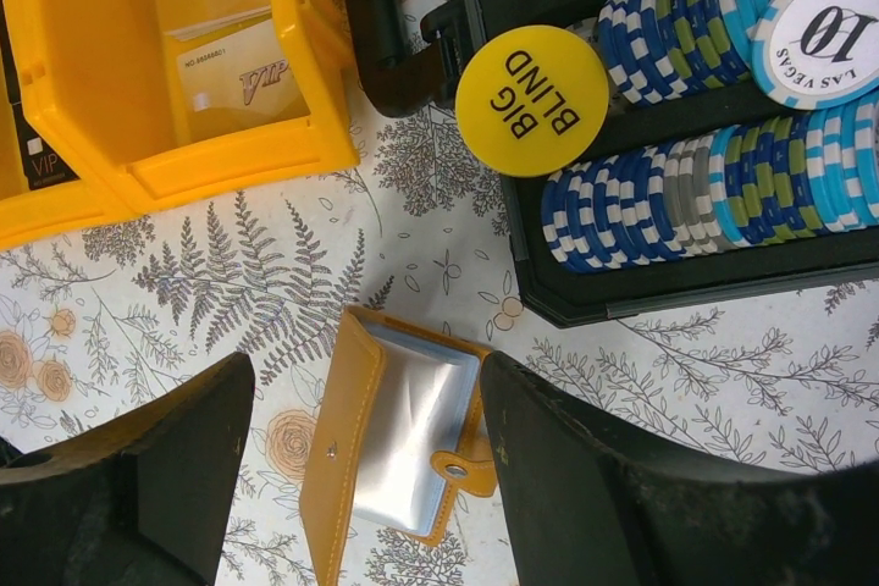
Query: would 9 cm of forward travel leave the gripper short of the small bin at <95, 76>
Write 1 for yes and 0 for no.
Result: 1
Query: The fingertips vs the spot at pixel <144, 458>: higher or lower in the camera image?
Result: Higher
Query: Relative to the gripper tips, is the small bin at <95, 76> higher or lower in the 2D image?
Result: Higher
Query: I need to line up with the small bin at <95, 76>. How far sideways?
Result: Left 123 mm
